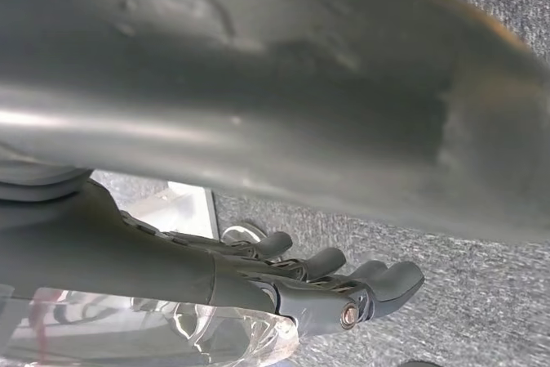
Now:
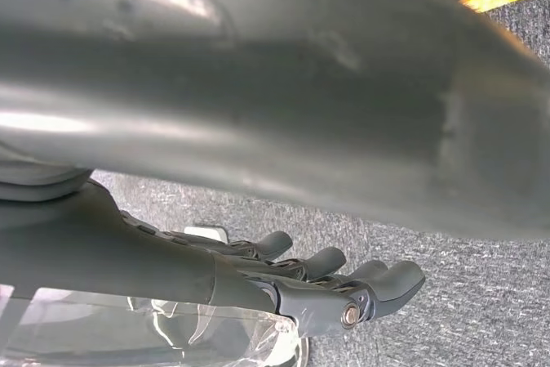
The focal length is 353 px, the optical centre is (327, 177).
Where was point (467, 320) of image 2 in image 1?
[435, 269]
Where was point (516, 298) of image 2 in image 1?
[481, 252]
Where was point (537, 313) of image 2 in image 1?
[498, 265]
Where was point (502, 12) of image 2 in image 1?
out of view
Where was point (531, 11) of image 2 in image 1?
out of view
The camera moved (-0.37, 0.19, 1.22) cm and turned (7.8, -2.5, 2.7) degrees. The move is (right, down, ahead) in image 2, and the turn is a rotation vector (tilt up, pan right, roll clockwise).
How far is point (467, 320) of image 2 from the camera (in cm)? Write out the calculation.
Same point in image 1: (435, 269)
Lens distortion: small
Corrected for the turn = (435, 269) rotated by (-7.8, 2.5, -2.7) degrees = (463, 318)
Disparity in x = 463 - 467 = -4 px, too small to triangulate
Estimated depth: about 68.1 cm
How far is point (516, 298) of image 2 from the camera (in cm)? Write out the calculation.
Same point in image 1: (481, 252)
Lens distortion: small
Corrected for the turn = (481, 252) rotated by (-7.8, 2.5, -2.7) degrees = (511, 298)
Disparity in x = 511 - 516 = -5 px, too small to triangulate
Estimated depth: about 61.1 cm
